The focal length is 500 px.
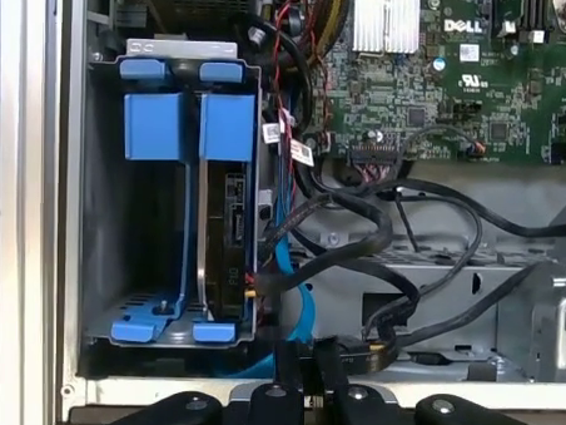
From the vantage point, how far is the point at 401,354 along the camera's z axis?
0.839 ft

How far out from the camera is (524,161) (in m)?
0.350

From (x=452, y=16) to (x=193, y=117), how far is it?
8.77 inches

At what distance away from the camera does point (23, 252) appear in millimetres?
335

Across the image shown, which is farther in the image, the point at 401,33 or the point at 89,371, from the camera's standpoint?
the point at 401,33

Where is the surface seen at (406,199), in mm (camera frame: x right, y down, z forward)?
(86, -9, 351)

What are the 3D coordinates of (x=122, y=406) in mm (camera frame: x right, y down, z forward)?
(-61, 73, 185)

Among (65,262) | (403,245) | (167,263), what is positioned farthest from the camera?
(403,245)

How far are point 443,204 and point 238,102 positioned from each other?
0.210 metres

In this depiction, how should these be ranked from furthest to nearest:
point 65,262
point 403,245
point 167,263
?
point 403,245
point 167,263
point 65,262

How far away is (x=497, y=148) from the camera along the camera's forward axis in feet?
1.142

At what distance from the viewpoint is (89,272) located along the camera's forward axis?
0.208 m

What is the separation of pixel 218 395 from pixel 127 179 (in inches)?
5.01

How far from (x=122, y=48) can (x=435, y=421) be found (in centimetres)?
18.8

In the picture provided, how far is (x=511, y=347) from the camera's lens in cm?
24.8

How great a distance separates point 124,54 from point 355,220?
197 millimetres

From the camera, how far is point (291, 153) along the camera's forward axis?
0.927ft

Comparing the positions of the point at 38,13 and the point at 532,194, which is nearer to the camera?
the point at 38,13

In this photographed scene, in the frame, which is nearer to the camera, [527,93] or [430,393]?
[430,393]

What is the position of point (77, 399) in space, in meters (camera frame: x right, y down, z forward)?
(-0.078, 0.071, 0.184)

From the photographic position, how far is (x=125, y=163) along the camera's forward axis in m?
0.255

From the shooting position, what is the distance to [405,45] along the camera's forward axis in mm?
334

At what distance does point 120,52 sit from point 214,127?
57 millimetres
